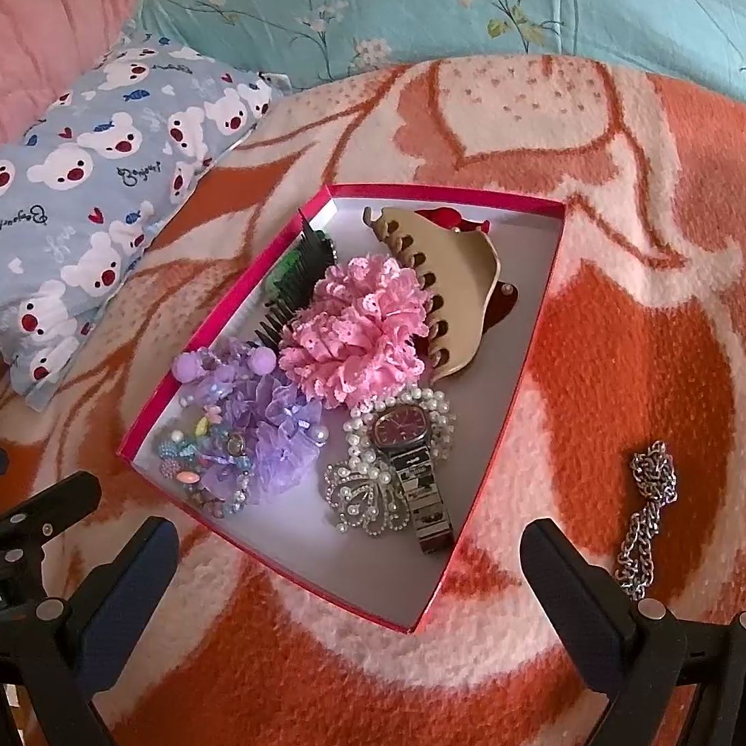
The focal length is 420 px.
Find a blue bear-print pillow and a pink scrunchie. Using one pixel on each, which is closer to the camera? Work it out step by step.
Blue bear-print pillow: pixel (81, 200), depth ≈ 34.2 cm
Pink scrunchie: pixel (359, 336), depth ≈ 21.1 cm
Compare the depths: 21.1 < 34.2
Answer: pink scrunchie
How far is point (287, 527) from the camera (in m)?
0.211
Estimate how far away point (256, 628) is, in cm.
18.3
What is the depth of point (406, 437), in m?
0.199
